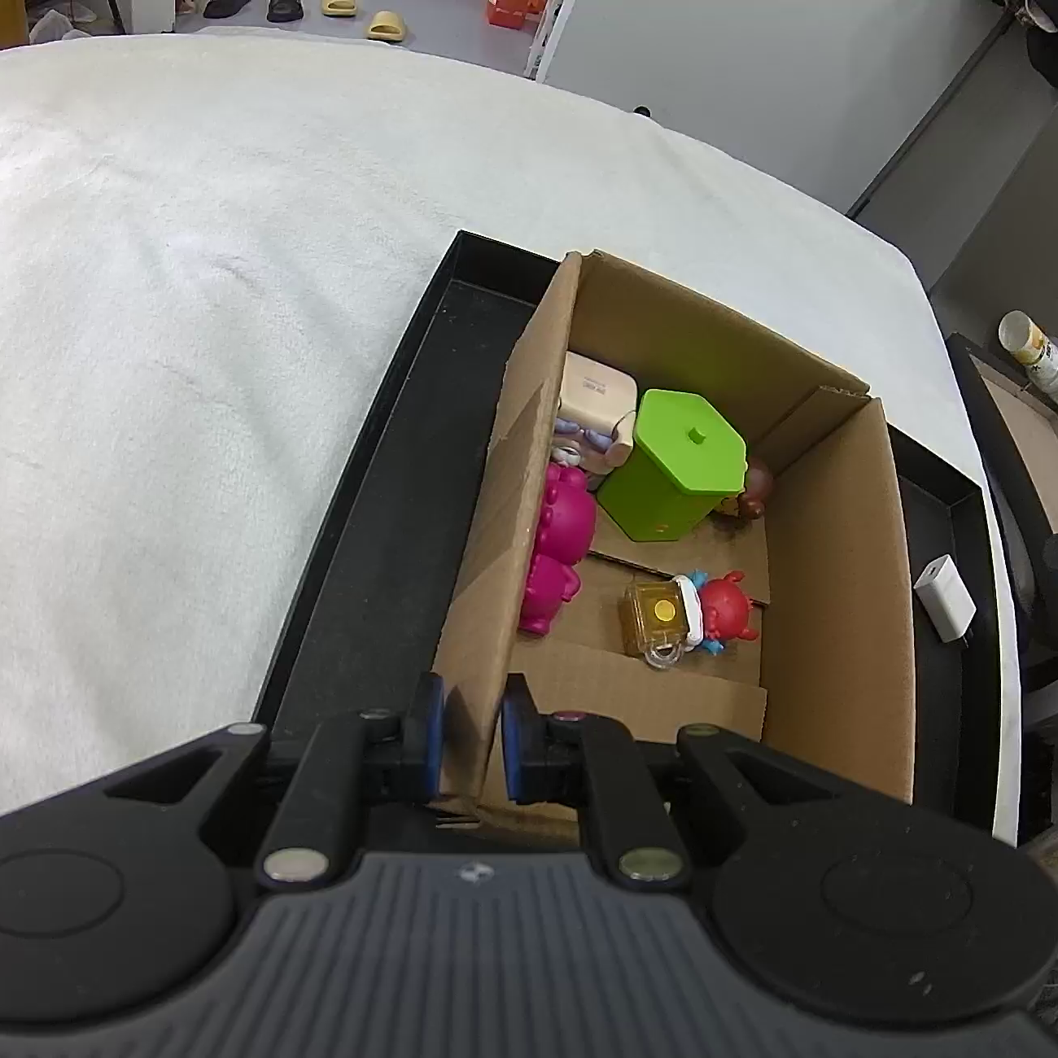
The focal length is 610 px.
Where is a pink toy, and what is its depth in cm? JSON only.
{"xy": [568, 512], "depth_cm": 21.5}
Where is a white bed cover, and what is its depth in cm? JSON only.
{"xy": [129, 277], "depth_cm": 26.3}
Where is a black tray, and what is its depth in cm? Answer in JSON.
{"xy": [360, 633], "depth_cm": 22.1}
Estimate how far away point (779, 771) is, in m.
0.07
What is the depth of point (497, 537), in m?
0.17
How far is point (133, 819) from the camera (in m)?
0.06
